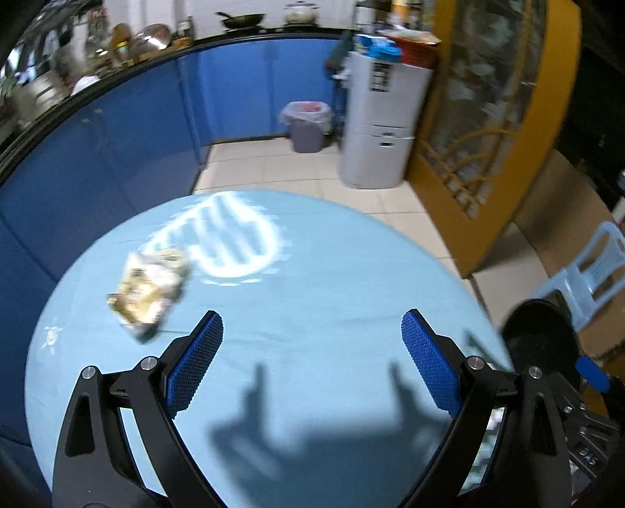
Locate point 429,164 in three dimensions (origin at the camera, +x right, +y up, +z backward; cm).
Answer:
(59.1, 43.8, -104.0)

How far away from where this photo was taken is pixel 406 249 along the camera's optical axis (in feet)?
0.751

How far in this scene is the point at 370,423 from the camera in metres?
0.134

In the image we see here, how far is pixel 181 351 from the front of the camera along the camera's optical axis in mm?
74

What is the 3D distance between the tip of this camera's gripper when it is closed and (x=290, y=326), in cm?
5.5

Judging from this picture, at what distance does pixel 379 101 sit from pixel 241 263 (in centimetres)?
98.1

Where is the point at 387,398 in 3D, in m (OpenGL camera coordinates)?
(0.055, -0.106, -0.145)

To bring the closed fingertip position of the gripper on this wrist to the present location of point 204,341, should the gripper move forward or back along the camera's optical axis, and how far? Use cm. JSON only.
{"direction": "back", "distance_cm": 4.3}

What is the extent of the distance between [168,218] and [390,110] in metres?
1.015

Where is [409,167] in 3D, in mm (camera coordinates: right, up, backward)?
(556, 481, -1230)

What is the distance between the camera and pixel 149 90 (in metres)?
0.607

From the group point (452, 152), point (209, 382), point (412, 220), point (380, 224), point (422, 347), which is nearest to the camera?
point (422, 347)

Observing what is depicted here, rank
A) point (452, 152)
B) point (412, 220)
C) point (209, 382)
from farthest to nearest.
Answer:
point (412, 220) > point (452, 152) > point (209, 382)

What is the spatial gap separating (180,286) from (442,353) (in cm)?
20.6

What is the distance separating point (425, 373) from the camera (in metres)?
0.080

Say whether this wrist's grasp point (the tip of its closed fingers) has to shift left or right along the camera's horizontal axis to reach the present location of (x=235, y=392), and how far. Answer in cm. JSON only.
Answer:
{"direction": "left", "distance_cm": 5.4}

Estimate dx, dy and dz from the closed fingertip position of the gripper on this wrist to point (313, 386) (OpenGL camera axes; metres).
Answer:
(0.002, -0.060, -0.021)

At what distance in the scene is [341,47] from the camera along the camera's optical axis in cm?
101.8

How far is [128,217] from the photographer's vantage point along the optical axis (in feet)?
1.965

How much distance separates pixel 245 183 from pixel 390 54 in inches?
38.06

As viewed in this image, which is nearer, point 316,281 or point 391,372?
point 391,372

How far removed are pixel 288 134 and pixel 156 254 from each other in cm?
158.6

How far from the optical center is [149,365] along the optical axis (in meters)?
0.062

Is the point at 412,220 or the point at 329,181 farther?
the point at 329,181

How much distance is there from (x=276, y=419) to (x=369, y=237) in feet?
0.606

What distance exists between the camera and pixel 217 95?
1232 mm

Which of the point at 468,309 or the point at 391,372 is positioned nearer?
the point at 391,372
